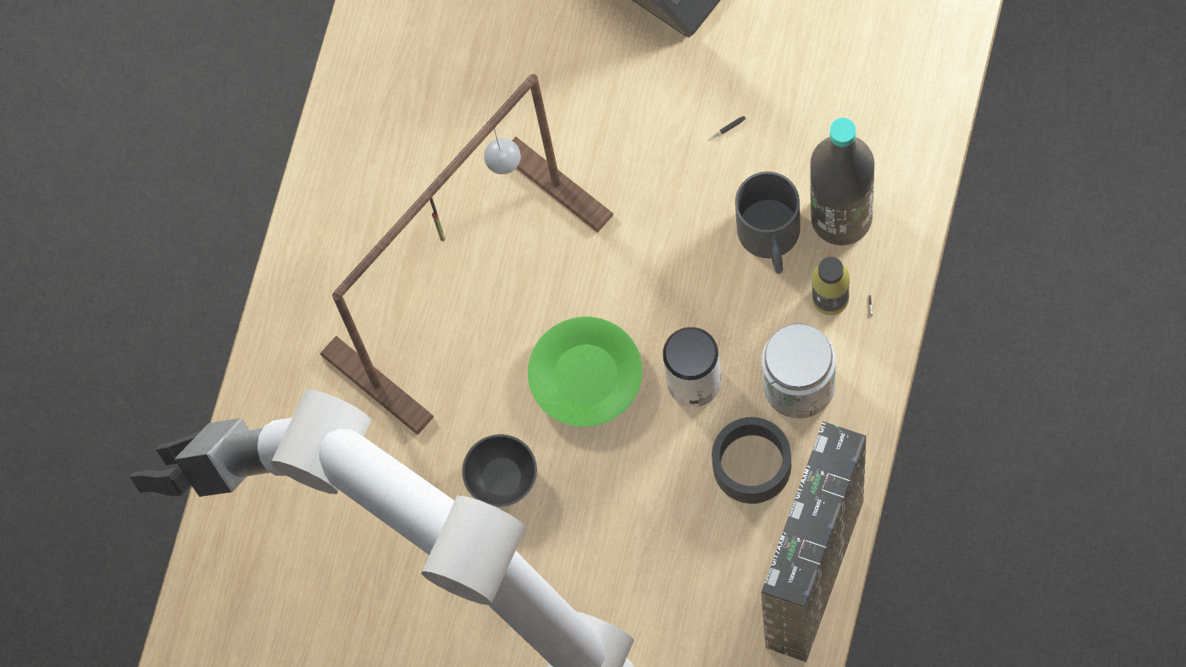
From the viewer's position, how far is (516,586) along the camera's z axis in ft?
11.702

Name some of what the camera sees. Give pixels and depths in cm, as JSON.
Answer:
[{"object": "bottle", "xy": [830, 286], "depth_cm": 407.3}]

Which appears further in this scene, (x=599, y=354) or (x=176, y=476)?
(x=599, y=354)

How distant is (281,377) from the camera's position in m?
4.182

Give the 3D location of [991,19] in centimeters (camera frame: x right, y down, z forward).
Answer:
(49.9, -39.3, 426.2)

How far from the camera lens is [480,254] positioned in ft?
13.822

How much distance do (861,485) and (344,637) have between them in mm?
648

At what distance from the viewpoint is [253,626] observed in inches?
161.04

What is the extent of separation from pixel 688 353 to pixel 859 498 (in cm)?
26.4

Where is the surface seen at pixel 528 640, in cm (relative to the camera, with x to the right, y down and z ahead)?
(-7.0, 33.4, 370.2)

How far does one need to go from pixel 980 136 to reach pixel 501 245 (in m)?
0.968

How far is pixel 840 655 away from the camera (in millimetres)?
4034

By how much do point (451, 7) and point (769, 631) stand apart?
928mm

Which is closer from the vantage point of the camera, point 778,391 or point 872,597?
point 778,391

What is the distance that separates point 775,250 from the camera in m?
4.100

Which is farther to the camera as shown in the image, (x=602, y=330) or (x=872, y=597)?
(x=872, y=597)

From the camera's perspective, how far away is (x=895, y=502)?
15.545ft

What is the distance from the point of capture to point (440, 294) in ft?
13.782
